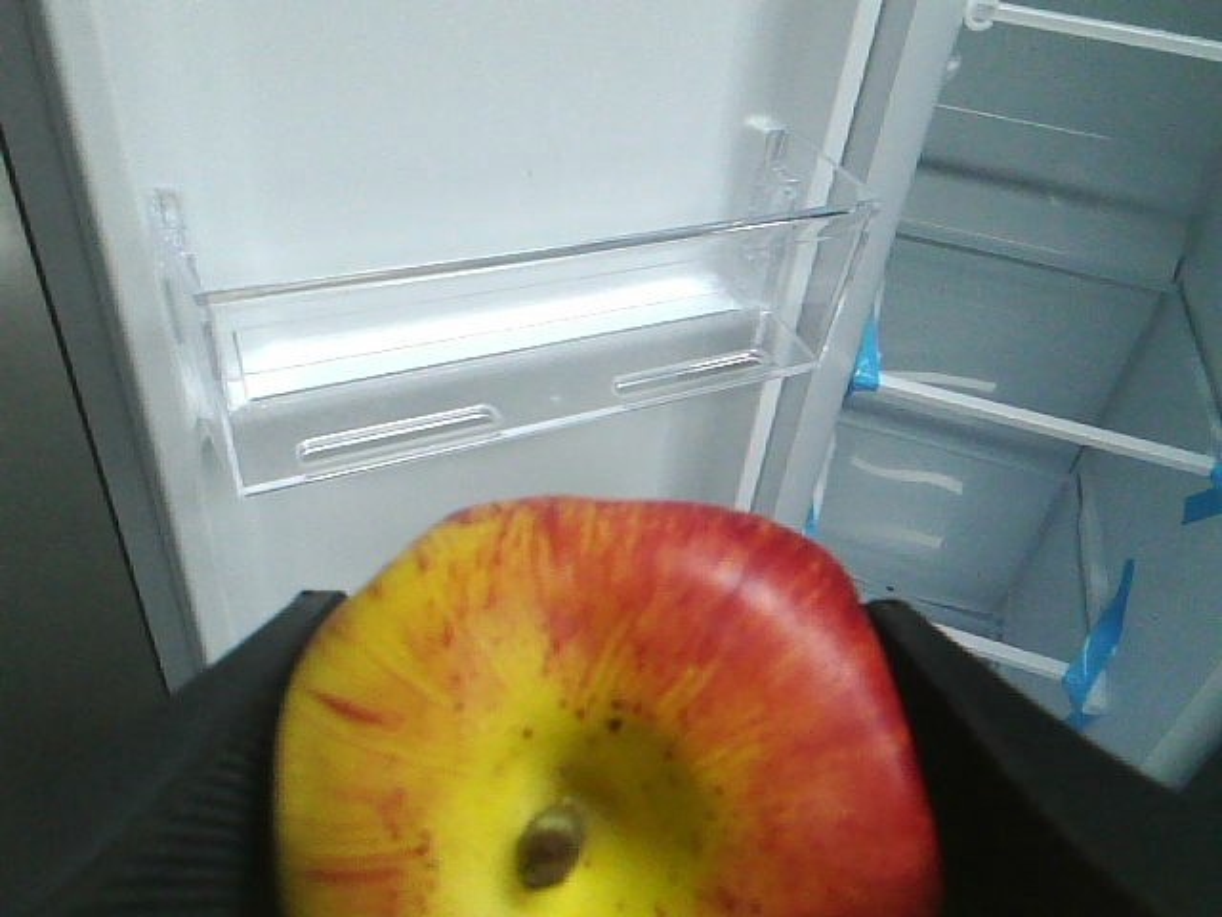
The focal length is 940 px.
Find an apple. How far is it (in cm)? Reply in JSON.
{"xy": [592, 707], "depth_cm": 9.1}
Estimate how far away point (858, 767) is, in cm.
7.9
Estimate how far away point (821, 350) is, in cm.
44.3
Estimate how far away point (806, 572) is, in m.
0.097
